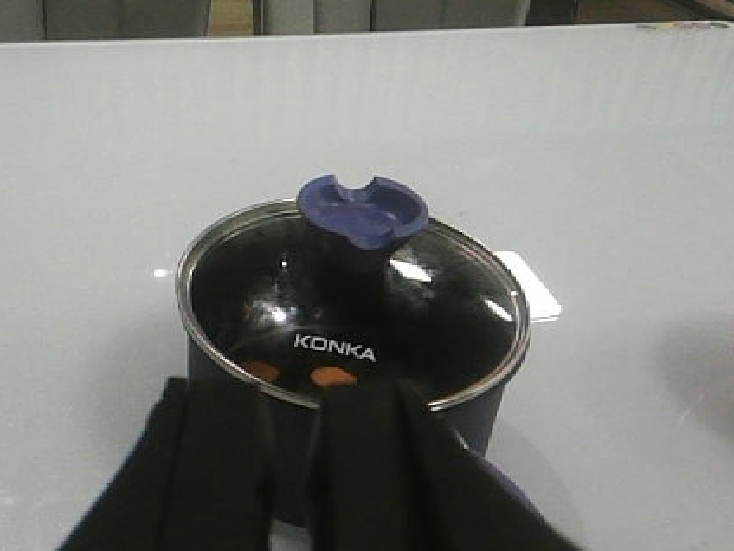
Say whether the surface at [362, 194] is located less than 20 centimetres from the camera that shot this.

No

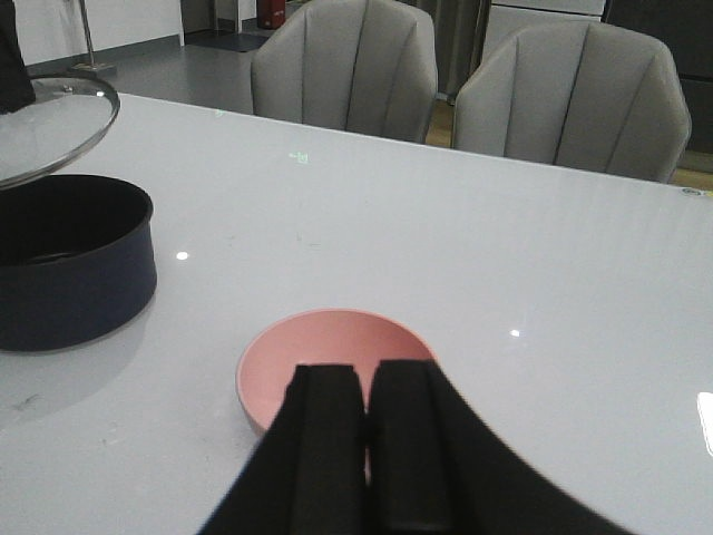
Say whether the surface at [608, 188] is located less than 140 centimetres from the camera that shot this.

Yes

